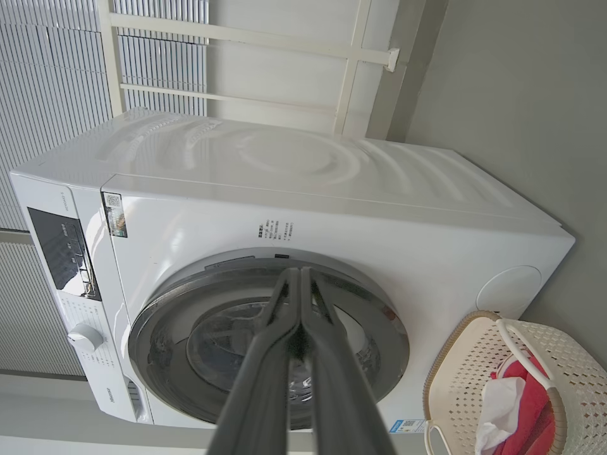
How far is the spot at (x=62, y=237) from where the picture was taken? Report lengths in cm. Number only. 42.9
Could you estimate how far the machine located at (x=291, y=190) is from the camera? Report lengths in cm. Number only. 47.1
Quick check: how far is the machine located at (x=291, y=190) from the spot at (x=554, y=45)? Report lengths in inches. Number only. 22.9
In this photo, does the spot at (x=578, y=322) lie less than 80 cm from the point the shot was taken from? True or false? True.
